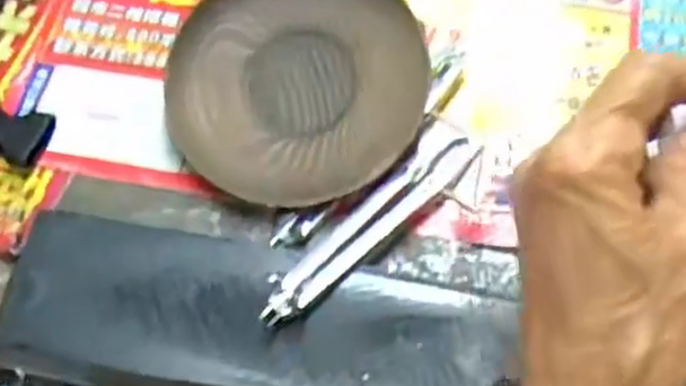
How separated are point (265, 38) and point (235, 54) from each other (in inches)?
0.63

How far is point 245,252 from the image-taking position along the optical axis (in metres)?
0.337

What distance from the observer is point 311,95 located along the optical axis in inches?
14.35

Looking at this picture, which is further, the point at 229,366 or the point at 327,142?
the point at 327,142

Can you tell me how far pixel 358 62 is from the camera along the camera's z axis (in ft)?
1.195

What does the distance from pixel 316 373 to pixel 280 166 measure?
0.092m

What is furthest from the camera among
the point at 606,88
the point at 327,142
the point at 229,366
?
the point at 327,142

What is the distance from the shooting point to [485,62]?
382 mm

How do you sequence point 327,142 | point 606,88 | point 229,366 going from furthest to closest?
point 327,142
point 229,366
point 606,88

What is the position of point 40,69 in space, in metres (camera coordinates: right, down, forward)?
(-0.148, -0.061, 0.395)

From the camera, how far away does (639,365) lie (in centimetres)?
20.3

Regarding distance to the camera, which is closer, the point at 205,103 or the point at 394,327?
the point at 394,327

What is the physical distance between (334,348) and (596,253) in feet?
0.421

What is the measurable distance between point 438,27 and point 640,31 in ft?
0.314

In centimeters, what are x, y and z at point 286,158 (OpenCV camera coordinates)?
(-2.5, -1.5, 35.3)

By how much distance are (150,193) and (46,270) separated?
0.183 feet

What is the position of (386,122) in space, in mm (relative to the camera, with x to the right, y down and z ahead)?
(19, -30, 351)

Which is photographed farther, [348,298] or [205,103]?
[205,103]

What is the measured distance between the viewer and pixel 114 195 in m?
0.357

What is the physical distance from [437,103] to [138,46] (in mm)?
151

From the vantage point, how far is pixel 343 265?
0.324 m

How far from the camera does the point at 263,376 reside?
1.004ft

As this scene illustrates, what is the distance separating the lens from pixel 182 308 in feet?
1.052
